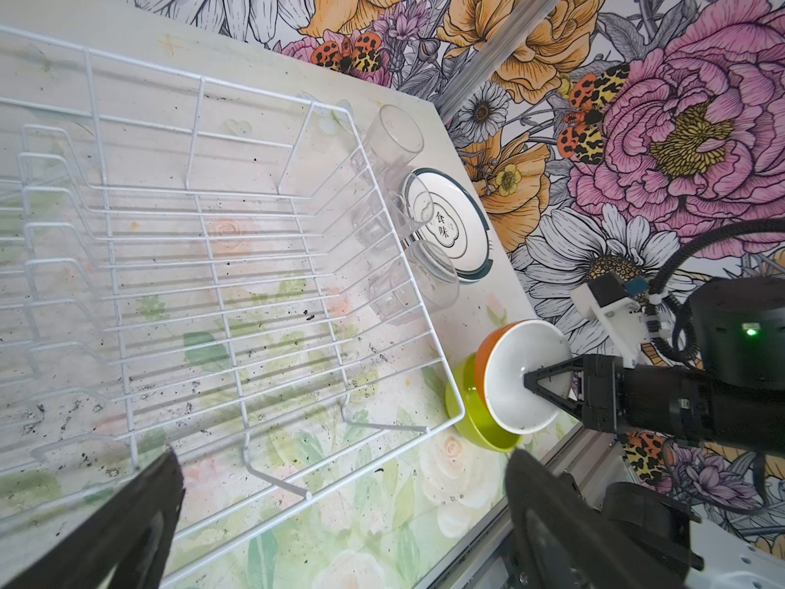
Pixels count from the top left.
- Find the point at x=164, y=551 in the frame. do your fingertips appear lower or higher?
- Higher.
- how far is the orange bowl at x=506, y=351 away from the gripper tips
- 12.9 in.
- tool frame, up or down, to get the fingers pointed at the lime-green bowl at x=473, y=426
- Down.
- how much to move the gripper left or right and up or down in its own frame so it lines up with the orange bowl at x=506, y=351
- 7.2 in right, 5.5 in down.
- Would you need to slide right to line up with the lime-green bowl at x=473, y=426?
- Yes.
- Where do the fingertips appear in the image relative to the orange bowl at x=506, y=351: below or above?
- Below.
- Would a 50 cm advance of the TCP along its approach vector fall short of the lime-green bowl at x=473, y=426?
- No.
